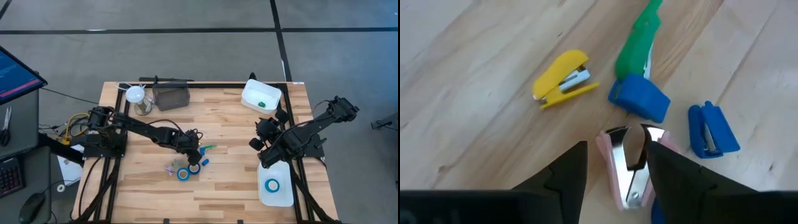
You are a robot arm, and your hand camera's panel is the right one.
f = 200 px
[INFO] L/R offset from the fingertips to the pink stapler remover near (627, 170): Right: 0.7 centimeters
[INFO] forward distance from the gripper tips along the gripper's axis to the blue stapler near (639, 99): 2.0 centimeters
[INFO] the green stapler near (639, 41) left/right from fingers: Right: 1.6 centimeters
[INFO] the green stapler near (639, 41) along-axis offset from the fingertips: 4.5 centimeters
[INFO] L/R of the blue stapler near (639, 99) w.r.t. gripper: Right
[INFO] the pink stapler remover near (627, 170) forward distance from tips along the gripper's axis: 1.0 centimeters
